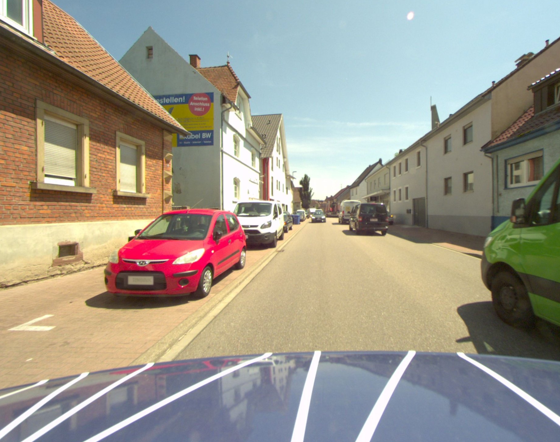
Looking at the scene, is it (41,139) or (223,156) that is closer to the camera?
(41,139)

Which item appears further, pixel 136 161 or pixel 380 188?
pixel 380 188

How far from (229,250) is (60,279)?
148 inches

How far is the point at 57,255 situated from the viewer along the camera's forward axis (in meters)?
6.97

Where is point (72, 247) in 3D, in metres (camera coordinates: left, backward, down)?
(4.63, -7.18, 0.59)

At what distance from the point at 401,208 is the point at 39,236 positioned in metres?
26.8

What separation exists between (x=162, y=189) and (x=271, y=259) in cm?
462

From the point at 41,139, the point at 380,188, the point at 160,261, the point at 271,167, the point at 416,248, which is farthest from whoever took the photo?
the point at 380,188

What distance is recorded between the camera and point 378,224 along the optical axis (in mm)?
14869

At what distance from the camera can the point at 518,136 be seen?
32.6 feet

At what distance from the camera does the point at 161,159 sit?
10503 millimetres

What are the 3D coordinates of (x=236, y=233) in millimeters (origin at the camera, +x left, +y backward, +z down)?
(1001, -7170, 320)

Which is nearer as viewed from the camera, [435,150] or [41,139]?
[41,139]

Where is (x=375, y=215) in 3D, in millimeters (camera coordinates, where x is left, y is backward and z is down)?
(-5411, -14919, -326)

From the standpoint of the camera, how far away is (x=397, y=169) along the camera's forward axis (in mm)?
27798

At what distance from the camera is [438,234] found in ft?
51.3

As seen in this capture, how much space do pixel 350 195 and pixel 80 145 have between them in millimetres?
70725

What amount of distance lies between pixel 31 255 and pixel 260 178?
1967 cm

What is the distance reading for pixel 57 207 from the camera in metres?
6.88

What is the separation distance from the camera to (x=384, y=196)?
34411 mm

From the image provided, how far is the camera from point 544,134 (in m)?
8.45

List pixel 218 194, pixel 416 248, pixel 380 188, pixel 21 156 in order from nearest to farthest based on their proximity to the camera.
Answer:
pixel 21 156, pixel 416 248, pixel 218 194, pixel 380 188

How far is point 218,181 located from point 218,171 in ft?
1.68
